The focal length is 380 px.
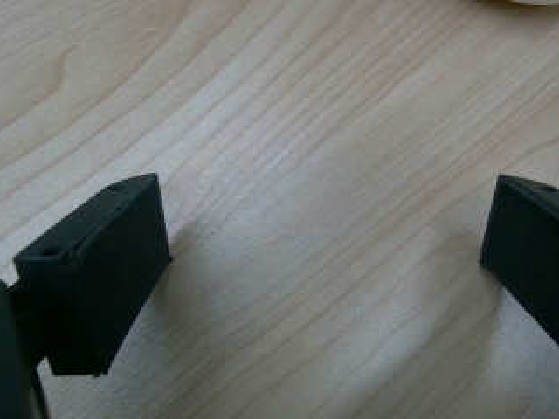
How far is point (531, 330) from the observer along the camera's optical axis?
0.300 ft

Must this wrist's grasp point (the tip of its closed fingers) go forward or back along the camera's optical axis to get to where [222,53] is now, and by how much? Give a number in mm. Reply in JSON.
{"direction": "forward", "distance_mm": 21}

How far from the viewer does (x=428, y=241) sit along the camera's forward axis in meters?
0.10

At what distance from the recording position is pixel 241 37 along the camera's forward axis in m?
0.13

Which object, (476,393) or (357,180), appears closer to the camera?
(476,393)

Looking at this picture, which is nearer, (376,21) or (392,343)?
(392,343)

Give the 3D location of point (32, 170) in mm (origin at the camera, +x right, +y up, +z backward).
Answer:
(-72, 12, -115)

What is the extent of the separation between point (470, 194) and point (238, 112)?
7.4 centimetres

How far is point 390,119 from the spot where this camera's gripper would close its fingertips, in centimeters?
3.5

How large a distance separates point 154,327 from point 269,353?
1.17 inches

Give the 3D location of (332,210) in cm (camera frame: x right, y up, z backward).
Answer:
(1.5, 0.0, -10.6)

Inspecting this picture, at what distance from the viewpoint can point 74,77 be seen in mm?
127

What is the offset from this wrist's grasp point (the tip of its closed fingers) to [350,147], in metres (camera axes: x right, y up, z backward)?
(0.010, 0.014, -0.006)

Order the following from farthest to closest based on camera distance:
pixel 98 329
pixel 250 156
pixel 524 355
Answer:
pixel 250 156 > pixel 524 355 > pixel 98 329

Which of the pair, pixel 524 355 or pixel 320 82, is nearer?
pixel 524 355

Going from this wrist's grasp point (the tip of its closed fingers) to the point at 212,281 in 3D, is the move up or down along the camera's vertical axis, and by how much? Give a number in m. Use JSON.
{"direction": "down", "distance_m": 0.023}

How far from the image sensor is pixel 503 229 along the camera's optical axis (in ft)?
0.27

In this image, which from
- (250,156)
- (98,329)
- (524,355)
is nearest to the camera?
(98,329)

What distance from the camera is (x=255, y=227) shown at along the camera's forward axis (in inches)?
4.14

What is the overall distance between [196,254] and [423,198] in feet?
0.21

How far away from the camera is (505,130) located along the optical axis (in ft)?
0.37

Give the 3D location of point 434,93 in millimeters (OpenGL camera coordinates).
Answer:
(50, 38, -120)

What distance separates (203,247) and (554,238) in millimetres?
81

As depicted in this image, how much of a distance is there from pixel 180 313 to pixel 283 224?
0.115 ft

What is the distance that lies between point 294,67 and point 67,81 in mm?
74

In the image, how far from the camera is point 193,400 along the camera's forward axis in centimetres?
9.0

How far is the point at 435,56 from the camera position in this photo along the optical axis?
0.411 feet
